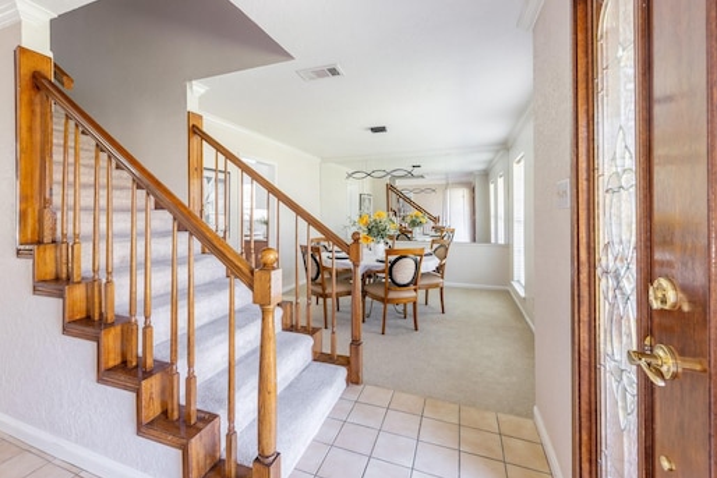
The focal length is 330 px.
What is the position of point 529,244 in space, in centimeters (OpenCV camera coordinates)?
(203, 7, 380)

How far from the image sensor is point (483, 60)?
8.36 ft

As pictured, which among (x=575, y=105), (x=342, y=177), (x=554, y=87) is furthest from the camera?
(x=342, y=177)

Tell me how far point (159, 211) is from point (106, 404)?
185 centimetres

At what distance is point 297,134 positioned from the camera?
185 inches

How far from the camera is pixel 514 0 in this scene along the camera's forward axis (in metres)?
1.84

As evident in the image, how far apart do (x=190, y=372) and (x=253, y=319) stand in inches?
31.5

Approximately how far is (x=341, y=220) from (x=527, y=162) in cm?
367

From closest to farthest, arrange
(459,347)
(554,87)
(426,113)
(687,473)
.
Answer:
(687,473) → (554,87) → (459,347) → (426,113)

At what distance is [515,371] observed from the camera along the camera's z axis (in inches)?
102

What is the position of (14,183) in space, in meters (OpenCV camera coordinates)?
(-1.84, -0.30, 1.83)

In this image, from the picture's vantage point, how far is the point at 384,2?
187 centimetres

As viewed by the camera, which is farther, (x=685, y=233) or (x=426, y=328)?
(x=426, y=328)

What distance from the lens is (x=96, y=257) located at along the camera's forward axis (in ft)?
5.47

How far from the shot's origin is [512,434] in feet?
5.97

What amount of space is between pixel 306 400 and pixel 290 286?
12.0 ft

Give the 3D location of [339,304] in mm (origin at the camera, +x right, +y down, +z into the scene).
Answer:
(-242, 907, 4506)

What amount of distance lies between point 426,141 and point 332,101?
6.93ft

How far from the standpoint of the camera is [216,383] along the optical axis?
1751 mm

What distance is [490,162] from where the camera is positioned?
19.6 feet

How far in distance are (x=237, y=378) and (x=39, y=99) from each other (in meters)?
1.85

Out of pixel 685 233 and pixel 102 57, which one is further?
pixel 102 57

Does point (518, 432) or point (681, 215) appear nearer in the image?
point (681, 215)
